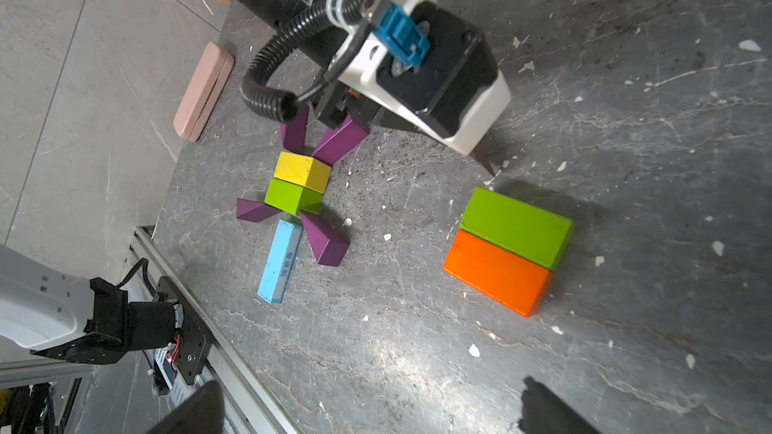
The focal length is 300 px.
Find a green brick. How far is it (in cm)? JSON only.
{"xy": [532, 232], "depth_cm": 18.1}
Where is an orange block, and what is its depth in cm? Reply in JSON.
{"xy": [499, 273], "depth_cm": 18.7}
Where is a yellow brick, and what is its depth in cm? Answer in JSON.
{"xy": [302, 171], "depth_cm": 31.7}
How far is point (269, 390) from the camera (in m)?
0.328
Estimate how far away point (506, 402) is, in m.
0.199
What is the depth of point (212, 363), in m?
0.400
